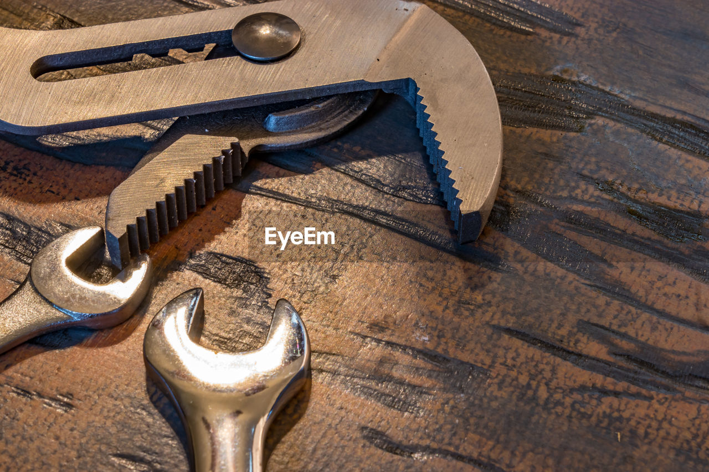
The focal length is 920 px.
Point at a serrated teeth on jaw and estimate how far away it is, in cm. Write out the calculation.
Pixel: (437, 156)
Edge pixels: (417, 87), (456, 229)
Span in pixels = √((456 - 417)² + (229 - 87)²) = 147 px
Real span ≈ 3.0 cm
Depth = focal length × real span / span in pixels = 920 × 3.0 / 147 = 18.8 cm
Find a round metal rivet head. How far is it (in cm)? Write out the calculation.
Pixel: (266, 36)
Edge pixels: (231, 38), (300, 35)
Span in pixels = √((300 - 231)² + (38 - 35)²) = 69 px
Real span ≈ 1.4 cm
Depth = focal length × real span / span in pixels = 920 × 1.4 / 69 = 18.7 cm
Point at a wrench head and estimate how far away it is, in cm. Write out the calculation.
Pixel: (225, 378)
Edge pixels: (149, 327), (275, 413)
Span in pixels = √((275 - 149)² + (413 - 327)²) = 153 px
Real span ≈ 2.7 cm
Depth = focal length × real span / span in pixels = 920 × 2.7 / 153 = 16.2 cm
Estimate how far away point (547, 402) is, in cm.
16.9
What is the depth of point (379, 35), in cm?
19.1
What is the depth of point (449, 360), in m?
0.173
